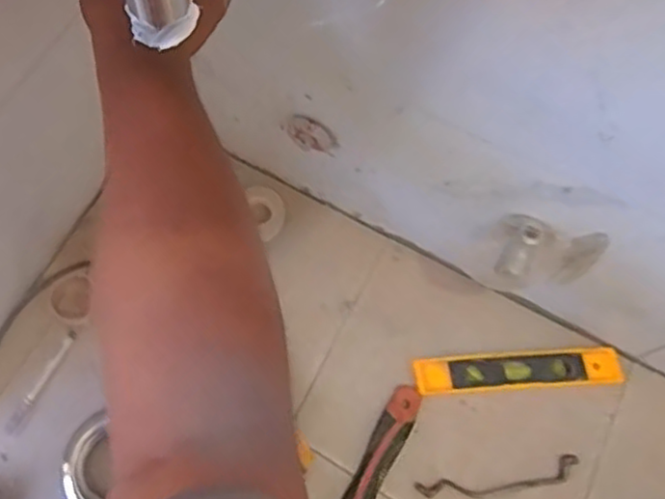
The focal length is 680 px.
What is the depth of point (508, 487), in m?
0.712
